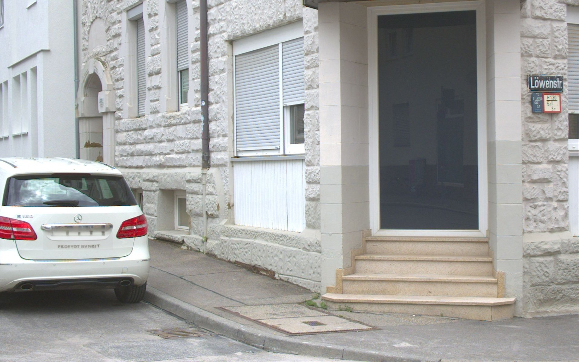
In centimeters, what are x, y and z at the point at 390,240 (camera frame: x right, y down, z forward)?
(110, 67, 1100)

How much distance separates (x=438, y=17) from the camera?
35.5 ft

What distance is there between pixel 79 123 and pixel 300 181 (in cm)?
1299

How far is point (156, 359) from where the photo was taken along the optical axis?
27.6 feet

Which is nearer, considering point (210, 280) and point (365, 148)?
point (365, 148)

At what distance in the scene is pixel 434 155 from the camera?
1086cm

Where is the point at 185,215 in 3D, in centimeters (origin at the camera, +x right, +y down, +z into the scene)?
(-162, 60, 1629)

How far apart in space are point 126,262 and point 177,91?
5915 millimetres

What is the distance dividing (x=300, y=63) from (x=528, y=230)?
3501mm

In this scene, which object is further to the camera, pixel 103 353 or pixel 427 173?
pixel 427 173

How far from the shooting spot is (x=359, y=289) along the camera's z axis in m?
10.5

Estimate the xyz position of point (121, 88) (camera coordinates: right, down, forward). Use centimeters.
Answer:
(-302, -160, 1877)

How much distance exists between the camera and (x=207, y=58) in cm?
1455

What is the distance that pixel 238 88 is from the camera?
13621 millimetres

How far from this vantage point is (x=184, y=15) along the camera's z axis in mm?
16030

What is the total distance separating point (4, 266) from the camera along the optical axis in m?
10.1

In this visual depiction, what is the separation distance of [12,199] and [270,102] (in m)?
3.76

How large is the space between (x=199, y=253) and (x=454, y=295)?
548cm

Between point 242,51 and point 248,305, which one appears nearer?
point 248,305

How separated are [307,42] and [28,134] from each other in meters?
17.2

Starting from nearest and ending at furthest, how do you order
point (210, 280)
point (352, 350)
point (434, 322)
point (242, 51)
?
point (352, 350) → point (434, 322) → point (210, 280) → point (242, 51)

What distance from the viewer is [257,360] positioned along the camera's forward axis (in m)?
8.42

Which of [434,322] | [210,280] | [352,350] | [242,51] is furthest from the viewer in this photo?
[242,51]
